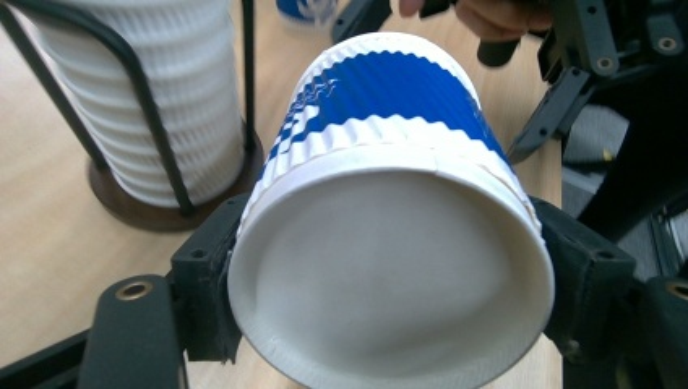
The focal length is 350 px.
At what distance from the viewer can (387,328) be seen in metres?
0.076

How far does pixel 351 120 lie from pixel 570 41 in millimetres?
130

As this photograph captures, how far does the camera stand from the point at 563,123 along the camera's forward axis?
0.441 ft

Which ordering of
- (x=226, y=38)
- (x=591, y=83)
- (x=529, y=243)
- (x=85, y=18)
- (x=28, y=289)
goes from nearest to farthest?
(x=529, y=243) < (x=85, y=18) < (x=591, y=83) < (x=226, y=38) < (x=28, y=289)

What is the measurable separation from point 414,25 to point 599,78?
1.097 ft

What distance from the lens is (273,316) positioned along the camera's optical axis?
0.250 feet

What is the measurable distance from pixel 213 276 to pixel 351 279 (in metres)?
0.028

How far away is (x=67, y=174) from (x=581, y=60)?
28.7 centimetres

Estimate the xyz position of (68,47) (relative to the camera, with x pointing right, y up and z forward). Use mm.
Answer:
(-104, 55, 131)

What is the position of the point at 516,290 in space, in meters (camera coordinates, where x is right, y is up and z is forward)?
(0.034, -0.019, 0.068)

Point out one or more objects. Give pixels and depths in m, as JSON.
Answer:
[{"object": "cup", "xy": [388, 146], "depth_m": 0.059}]

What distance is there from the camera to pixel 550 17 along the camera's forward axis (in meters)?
0.174

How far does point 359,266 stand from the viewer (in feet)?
0.229

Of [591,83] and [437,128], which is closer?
[437,128]

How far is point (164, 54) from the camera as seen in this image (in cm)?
13.8

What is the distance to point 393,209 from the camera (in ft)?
0.210

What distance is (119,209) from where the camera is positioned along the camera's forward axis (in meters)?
0.205

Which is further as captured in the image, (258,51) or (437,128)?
(258,51)
